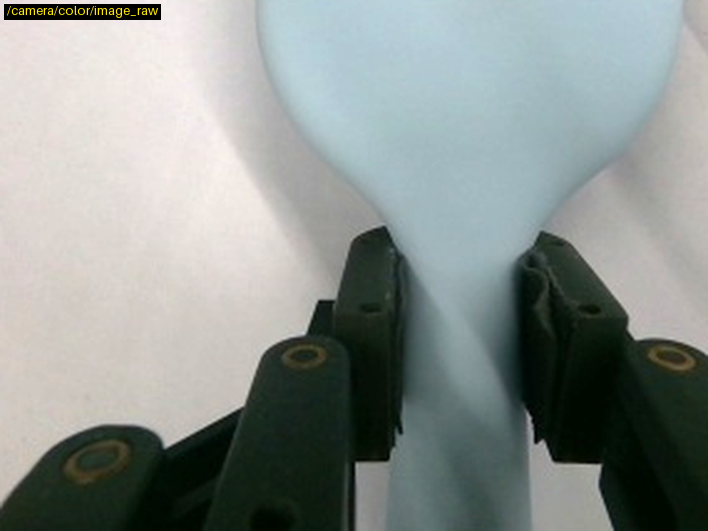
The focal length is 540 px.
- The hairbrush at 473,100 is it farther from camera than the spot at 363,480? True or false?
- false
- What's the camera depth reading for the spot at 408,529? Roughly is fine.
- The depth of the spot at 408,529 is 10 cm.
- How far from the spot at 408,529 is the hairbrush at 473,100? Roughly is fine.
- As the crow flies, the hairbrush at 473,100 to the spot at 408,529 is 7 cm.
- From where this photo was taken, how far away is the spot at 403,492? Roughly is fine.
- Relative to the camera, the spot at 403,492 sits at a depth of 10 cm.
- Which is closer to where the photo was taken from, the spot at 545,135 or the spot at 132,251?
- Of the spot at 545,135 and the spot at 132,251, the camera is closer to the spot at 545,135.
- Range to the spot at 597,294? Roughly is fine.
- Relative to the camera, the spot at 597,294 sits at a depth of 7 cm.
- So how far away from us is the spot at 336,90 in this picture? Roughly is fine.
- The depth of the spot at 336,90 is 7 cm.
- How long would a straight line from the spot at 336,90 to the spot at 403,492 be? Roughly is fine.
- The direct distance between the spot at 336,90 and the spot at 403,492 works out to 7 cm.
